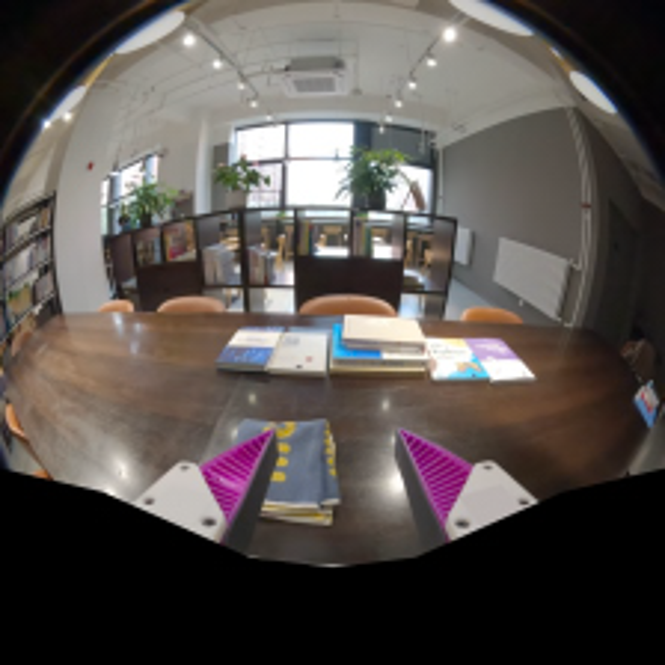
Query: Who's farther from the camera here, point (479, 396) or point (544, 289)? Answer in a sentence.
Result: Between point (479, 396) and point (544, 289), the object deeper in the scene is point (544, 289).
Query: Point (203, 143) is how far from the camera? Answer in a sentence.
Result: Judging by eye, point (203, 143) is 164.1 in from the camera.
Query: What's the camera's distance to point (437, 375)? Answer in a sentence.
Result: The distance from the camera to point (437, 375) is 25.6 in.
